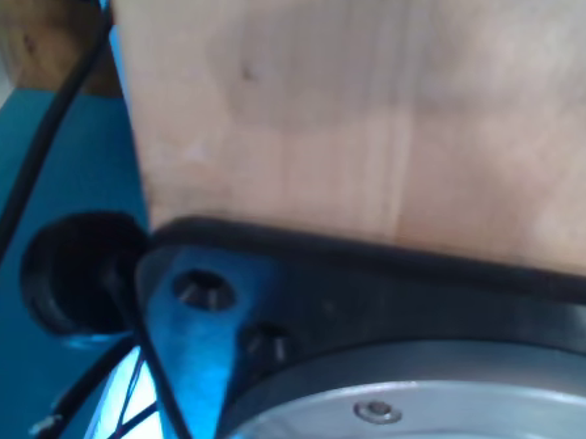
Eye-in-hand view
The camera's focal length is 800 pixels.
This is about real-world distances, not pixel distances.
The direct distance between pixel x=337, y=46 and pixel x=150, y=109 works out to 0.032 m.
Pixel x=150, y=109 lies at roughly 0.122 m from the camera.
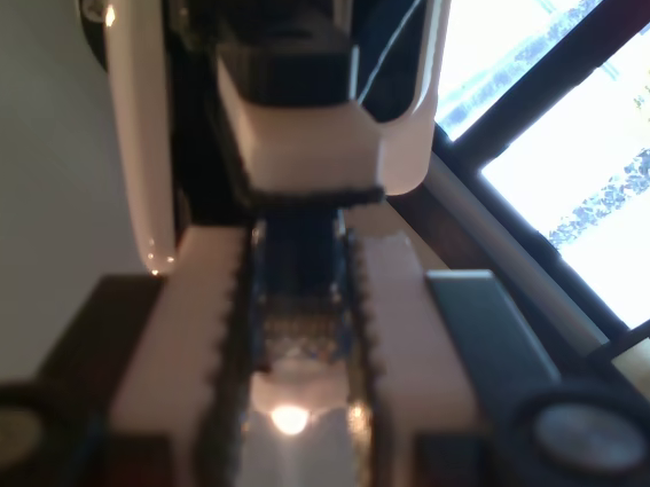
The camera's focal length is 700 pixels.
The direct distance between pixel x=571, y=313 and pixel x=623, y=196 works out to 0.451 m.
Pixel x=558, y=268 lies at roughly 2.289 m from the camera.
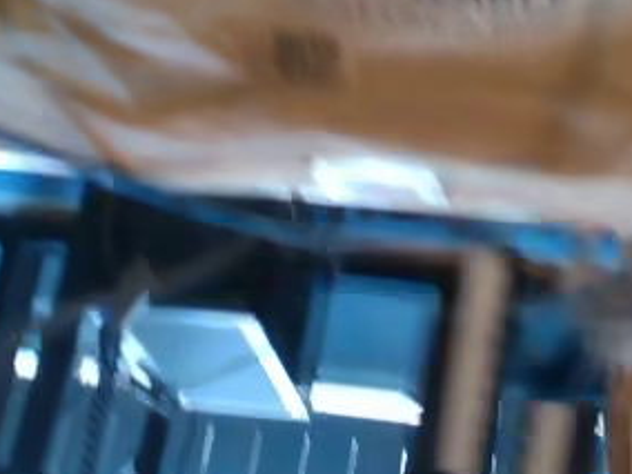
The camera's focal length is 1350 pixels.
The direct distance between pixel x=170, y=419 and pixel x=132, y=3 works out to 1.848 m.
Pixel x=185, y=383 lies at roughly 2.027 m from the camera.
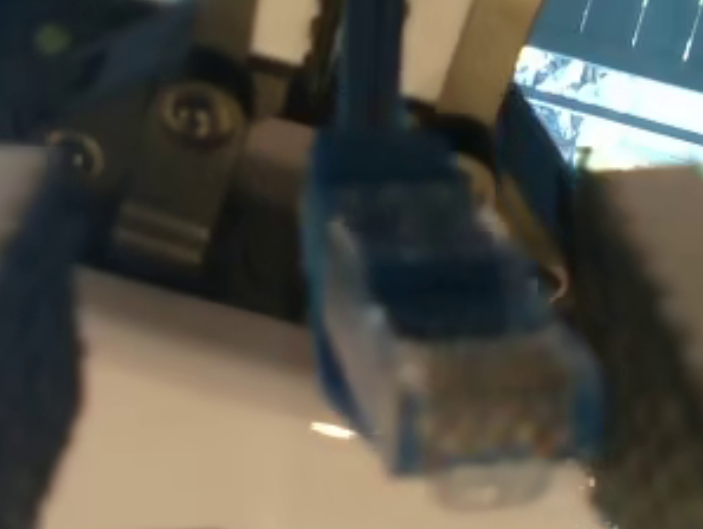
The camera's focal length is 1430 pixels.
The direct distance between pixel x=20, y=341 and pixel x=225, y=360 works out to 0.040 m.
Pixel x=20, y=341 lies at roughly 0.109 m from the camera.
